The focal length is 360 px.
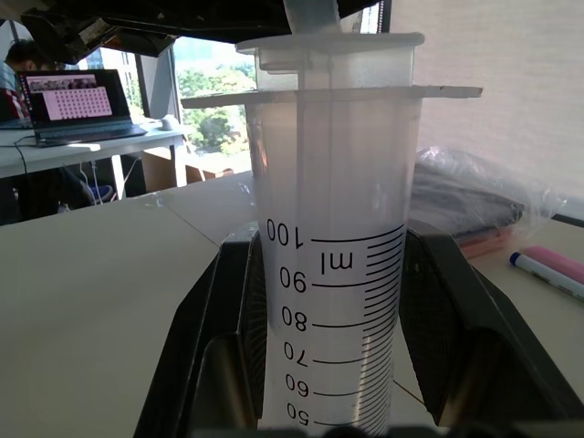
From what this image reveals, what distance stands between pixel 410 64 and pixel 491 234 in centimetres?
39.7

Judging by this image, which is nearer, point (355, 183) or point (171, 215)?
point (355, 183)

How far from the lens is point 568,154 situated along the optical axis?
63.0 cm

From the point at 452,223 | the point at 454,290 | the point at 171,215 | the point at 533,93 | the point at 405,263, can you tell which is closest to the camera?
the point at 454,290

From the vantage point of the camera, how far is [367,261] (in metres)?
0.07

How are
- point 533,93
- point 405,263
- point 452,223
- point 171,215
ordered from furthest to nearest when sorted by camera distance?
point 533,93
point 171,215
point 452,223
point 405,263

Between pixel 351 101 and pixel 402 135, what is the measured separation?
13 millimetres

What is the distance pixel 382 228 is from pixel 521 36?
2.529ft

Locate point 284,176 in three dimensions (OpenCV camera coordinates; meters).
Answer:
(-0.001, -0.008, 0.072)

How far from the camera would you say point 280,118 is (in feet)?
0.23

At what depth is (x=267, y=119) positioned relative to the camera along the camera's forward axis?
7.2 cm

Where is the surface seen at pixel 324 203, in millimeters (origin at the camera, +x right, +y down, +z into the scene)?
(7, -3, 70)

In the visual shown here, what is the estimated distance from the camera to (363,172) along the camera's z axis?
6.9cm

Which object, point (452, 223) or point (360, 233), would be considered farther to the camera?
point (452, 223)

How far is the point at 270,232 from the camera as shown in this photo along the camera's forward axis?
7.9cm

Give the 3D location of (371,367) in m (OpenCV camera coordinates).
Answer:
(0.020, 0.036, 0.087)

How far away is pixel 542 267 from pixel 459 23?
1.885 feet

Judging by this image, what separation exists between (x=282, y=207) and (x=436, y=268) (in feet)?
0.11

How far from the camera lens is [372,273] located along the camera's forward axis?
76mm

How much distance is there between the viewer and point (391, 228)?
2.97 inches

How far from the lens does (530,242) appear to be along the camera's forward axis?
452mm

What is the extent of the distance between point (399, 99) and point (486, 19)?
0.80 meters

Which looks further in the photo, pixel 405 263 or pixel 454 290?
pixel 405 263
